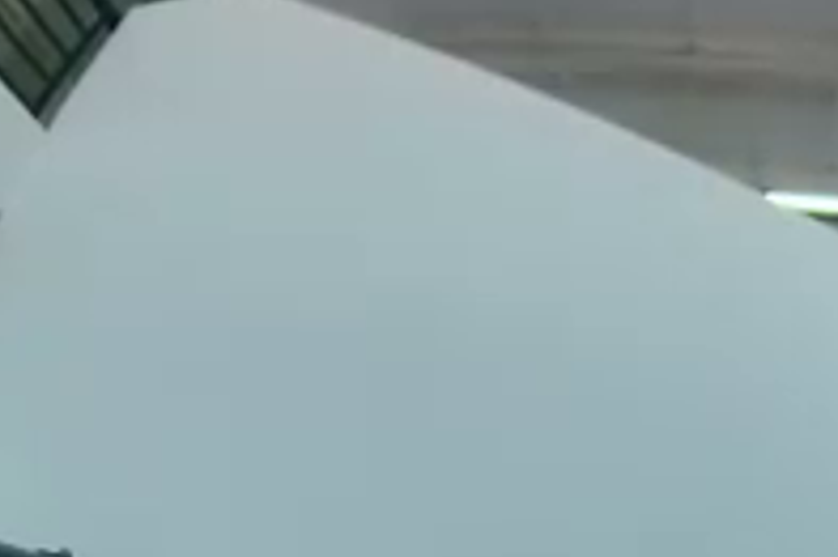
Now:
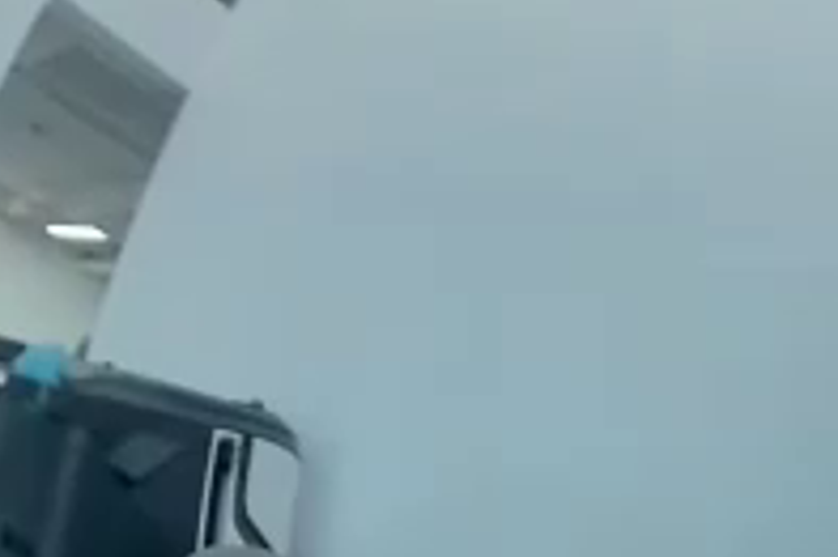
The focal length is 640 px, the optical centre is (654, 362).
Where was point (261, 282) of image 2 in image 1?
[67, 425]
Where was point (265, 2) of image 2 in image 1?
[83, 127]
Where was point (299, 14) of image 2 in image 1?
[117, 146]
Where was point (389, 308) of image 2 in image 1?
[195, 457]
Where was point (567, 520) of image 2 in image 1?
out of view
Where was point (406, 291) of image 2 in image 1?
[211, 441]
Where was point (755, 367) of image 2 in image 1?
[538, 512]
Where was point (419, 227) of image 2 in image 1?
[224, 377]
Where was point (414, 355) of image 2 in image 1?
[220, 505]
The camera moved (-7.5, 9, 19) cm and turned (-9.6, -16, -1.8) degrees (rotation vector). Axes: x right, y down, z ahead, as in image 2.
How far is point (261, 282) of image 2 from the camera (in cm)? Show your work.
In image 1: (67, 425)
Lens distortion: too large to triangulate
Depth ~ 177.8 cm
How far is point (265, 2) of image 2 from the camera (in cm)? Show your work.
In image 1: (83, 127)
Lens distortion: too large to triangulate
Depth ~ 222.9 cm
